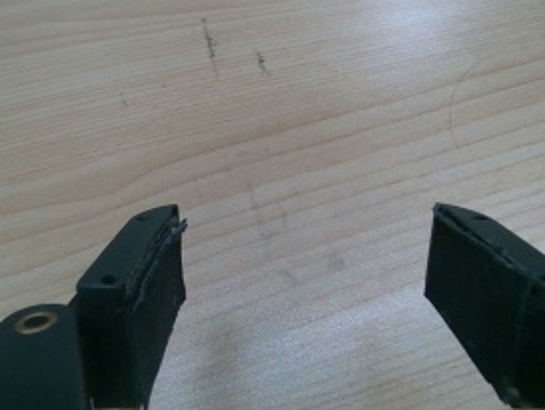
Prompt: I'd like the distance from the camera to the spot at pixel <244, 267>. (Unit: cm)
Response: approx. 14.6 cm

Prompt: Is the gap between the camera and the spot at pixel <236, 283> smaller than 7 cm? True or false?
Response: false

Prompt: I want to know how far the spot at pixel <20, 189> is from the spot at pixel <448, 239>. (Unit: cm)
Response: approx. 15.3 cm

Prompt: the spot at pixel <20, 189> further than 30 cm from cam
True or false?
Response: false

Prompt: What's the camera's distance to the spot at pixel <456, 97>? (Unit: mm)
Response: approx. 181 mm

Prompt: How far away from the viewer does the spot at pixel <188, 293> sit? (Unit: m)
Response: approx. 0.142 m

